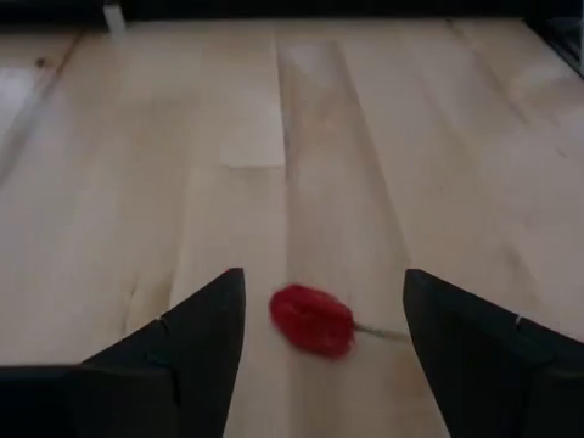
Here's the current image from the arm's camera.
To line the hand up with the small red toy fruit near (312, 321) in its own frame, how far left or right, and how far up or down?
Left by 0.002 m, then down by 0.024 m

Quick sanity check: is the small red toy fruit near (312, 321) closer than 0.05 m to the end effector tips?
Yes

